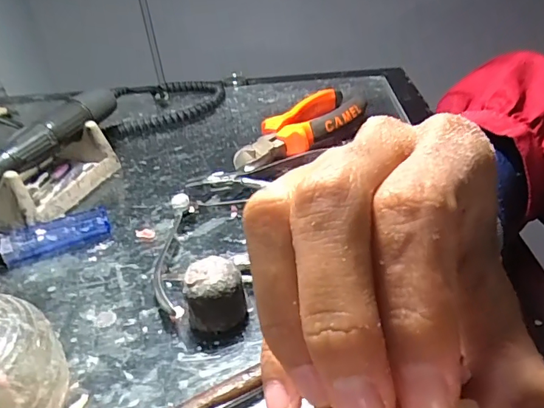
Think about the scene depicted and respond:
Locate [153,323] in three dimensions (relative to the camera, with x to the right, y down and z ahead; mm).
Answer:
(-63, 63, 263)

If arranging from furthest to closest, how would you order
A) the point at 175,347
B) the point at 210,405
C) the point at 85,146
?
the point at 85,146, the point at 175,347, the point at 210,405

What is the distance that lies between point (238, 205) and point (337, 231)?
0.250 meters

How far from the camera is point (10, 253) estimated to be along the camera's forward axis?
0.315 metres

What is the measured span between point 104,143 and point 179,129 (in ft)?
0.298

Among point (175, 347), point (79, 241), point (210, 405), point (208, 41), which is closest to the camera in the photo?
point (210, 405)

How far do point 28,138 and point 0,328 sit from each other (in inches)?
7.43

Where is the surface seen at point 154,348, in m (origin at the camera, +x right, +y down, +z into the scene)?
(-0.059, 0.073, 0.250)

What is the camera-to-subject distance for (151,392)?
22.9 centimetres

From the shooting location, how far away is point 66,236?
0.323 m

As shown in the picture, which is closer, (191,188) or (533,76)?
(533,76)

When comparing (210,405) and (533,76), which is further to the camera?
(533,76)

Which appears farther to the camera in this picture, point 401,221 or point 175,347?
point 175,347

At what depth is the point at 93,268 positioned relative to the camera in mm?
306

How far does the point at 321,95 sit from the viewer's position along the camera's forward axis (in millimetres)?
450

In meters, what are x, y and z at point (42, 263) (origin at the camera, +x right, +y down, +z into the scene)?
(-0.144, 0.037, 0.316)

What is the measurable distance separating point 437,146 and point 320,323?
0.053 m

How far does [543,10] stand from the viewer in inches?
38.23

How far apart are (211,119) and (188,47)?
1.941ft

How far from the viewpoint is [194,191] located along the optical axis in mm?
361

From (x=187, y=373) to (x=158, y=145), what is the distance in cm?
25.7

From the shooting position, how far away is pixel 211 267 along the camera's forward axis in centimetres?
24.7

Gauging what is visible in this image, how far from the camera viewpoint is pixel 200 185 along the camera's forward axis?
359 mm
